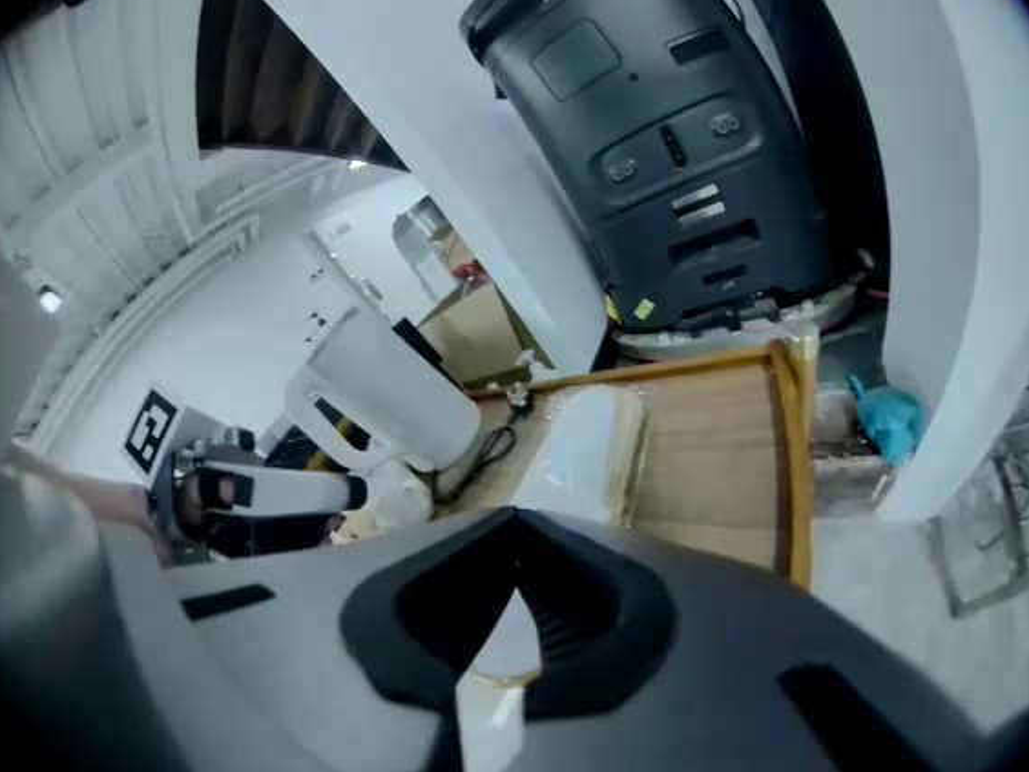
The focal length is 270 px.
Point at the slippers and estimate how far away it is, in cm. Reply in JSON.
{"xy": [582, 444], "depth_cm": 24.4}
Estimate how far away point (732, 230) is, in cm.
47.2
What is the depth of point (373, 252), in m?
2.905
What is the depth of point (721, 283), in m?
0.541
